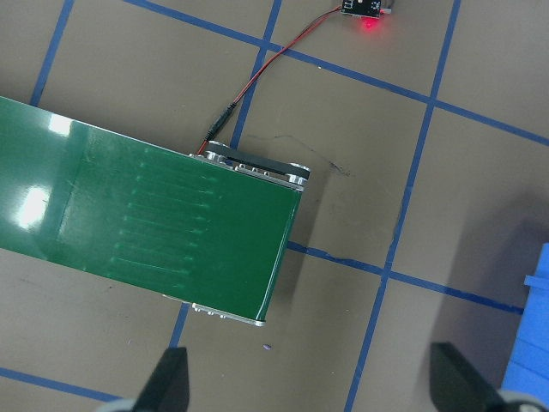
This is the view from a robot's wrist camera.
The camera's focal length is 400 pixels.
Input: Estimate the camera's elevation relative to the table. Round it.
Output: approximately 20 inches
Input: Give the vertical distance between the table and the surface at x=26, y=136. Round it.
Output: approximately 3 inches
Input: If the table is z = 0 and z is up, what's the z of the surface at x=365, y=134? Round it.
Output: approximately 0 inches
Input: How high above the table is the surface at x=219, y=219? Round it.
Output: approximately 3 inches
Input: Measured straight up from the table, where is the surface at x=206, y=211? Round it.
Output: approximately 3 inches
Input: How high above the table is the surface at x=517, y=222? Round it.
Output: approximately 0 inches
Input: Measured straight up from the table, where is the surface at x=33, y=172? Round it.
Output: approximately 3 inches
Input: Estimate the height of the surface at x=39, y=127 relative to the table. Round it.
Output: approximately 3 inches
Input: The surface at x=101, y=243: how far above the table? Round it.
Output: approximately 3 inches
